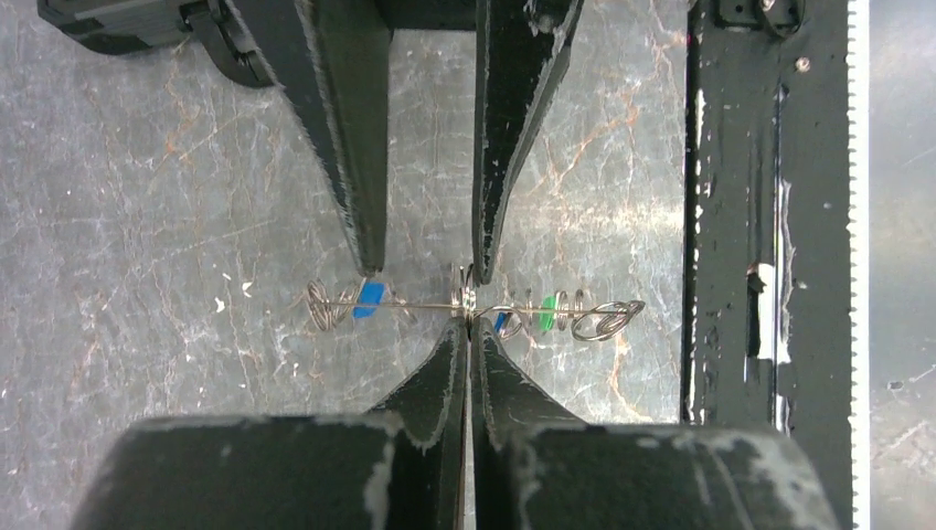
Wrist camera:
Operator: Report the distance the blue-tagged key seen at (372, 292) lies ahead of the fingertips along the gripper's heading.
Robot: About 134 mm.
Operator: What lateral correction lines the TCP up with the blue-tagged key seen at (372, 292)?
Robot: Left by 75 mm.
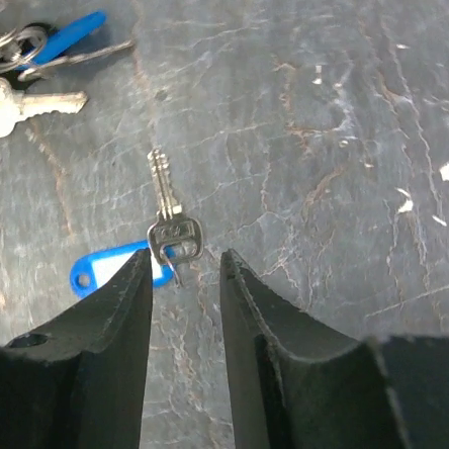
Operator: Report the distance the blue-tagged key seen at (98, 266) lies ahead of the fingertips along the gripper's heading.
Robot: About 24 mm.
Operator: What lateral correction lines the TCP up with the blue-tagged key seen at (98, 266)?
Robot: Left by 40 mm.
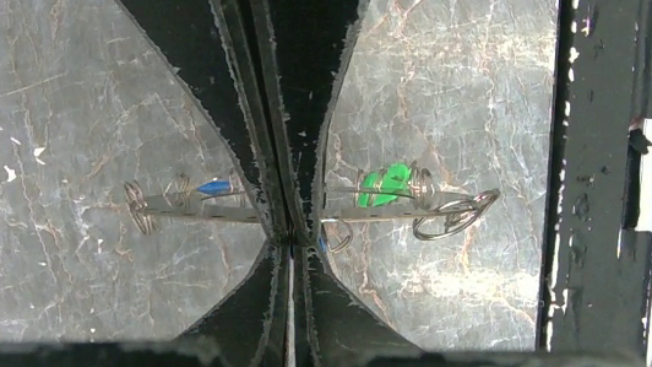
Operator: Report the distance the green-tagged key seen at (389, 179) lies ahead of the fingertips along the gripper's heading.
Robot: About 131 mm.
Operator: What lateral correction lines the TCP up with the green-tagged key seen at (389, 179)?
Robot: Right by 60 mm.
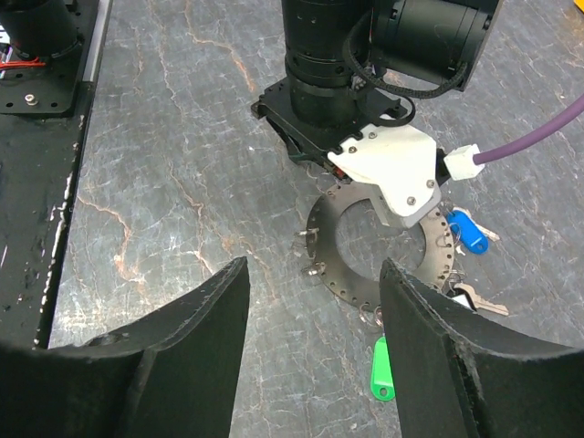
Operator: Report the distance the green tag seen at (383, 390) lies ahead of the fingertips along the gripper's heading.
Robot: About 9 mm.
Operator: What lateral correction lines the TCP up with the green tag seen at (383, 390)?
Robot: Right by 52 mm.
